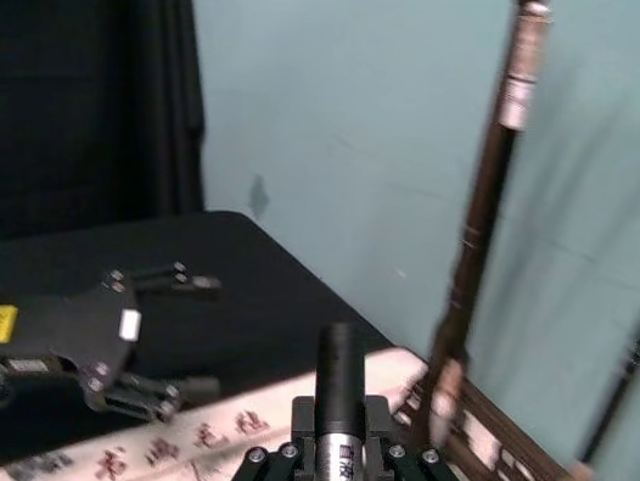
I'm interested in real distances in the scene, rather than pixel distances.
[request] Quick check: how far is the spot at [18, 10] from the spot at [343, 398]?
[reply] 83 cm
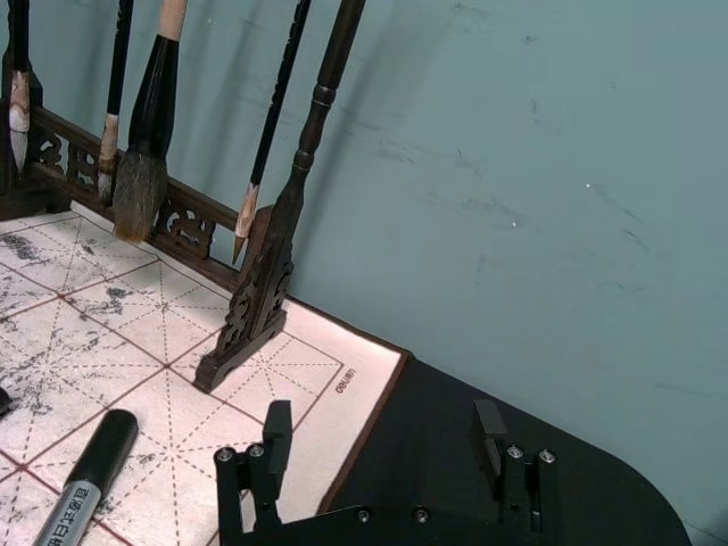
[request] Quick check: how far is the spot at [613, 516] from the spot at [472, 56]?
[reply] 37 cm
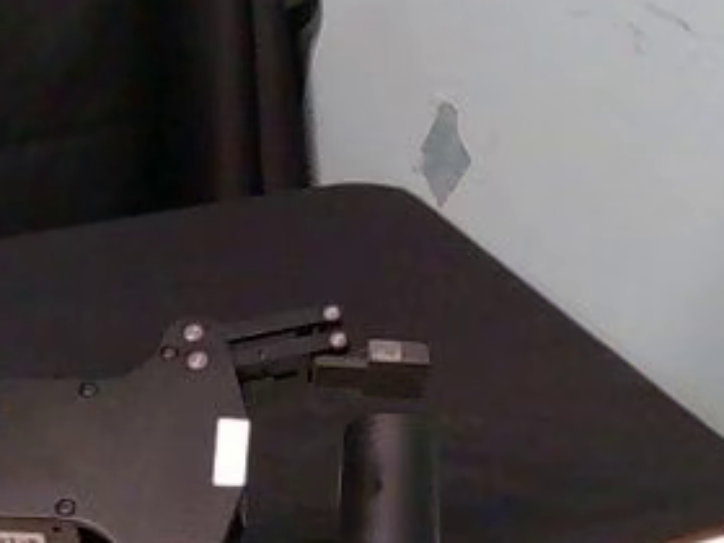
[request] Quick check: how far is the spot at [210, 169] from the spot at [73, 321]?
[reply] 36 cm
